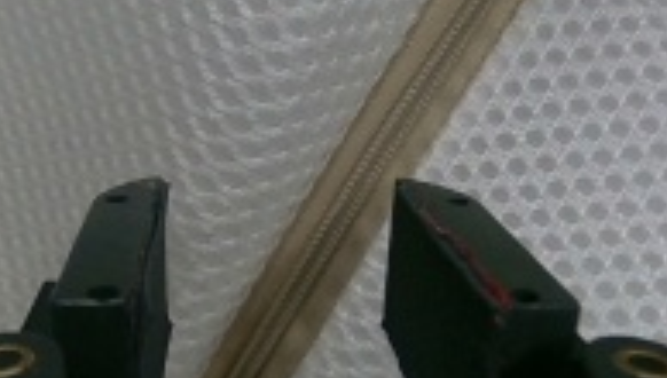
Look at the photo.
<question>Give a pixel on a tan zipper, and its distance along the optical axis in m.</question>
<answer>(407, 115), 0.150 m</answer>
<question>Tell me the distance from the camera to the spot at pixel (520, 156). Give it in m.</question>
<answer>0.153</answer>
